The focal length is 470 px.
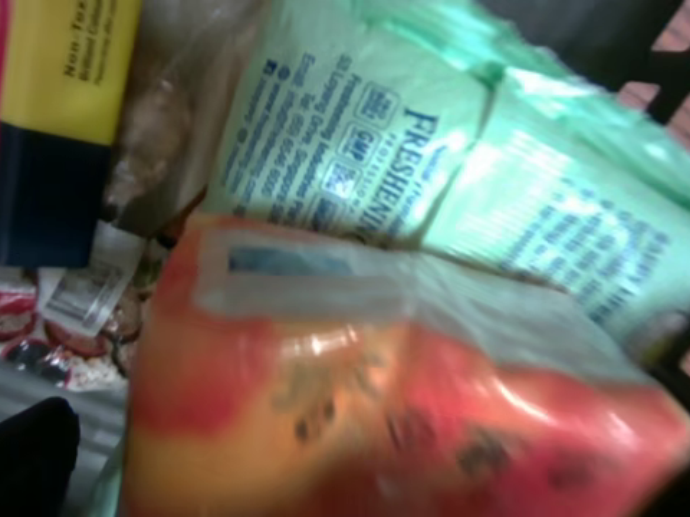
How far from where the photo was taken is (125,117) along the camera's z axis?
0.396 ft

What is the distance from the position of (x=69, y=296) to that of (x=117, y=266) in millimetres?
18

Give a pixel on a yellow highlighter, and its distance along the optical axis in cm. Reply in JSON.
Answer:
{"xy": [59, 117], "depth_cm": 10.4}

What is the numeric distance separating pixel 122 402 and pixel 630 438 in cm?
18.5

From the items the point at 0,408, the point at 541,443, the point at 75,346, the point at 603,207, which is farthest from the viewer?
the point at 0,408

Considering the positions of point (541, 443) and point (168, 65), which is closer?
point (541, 443)

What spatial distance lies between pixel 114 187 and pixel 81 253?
0.81 inches

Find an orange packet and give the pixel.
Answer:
[390,417]

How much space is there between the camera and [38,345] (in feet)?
0.480

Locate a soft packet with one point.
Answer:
(434,158)

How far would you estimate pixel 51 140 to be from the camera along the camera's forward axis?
4.09 inches

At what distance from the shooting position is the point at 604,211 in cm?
9.3

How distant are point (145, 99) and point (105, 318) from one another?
0.070m

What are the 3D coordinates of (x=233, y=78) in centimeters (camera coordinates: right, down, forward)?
(-3.1, -5.0, 12.8)

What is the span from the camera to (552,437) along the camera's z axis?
66 mm

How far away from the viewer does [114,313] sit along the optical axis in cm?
14.6

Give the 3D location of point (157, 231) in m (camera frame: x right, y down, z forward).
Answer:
(-0.058, -0.008, 0.141)

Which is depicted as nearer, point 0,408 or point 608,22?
point 608,22

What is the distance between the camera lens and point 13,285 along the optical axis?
129 mm

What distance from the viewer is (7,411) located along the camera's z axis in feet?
0.605
